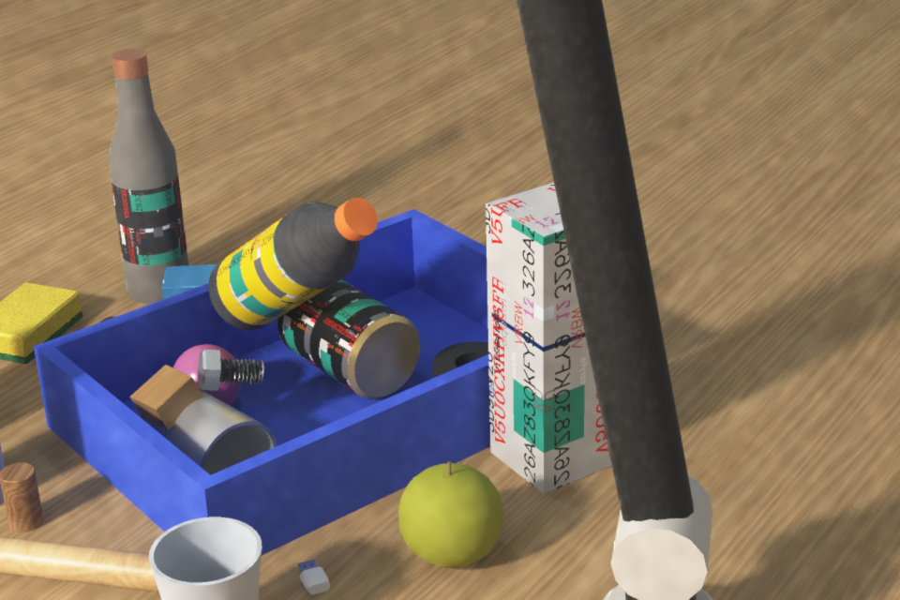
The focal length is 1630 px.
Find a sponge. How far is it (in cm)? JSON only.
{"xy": [35, 319], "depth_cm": 143.0}
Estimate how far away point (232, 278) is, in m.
1.312
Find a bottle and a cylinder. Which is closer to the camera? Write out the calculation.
Bottle: at (143, 183), depth ≈ 144.8 cm
Cylinder: at (22, 497), depth ≈ 118.3 cm
Comparison: 118.3 < 144.8
Closer to the camera: cylinder
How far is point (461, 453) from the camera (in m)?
1.261
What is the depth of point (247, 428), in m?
1.238
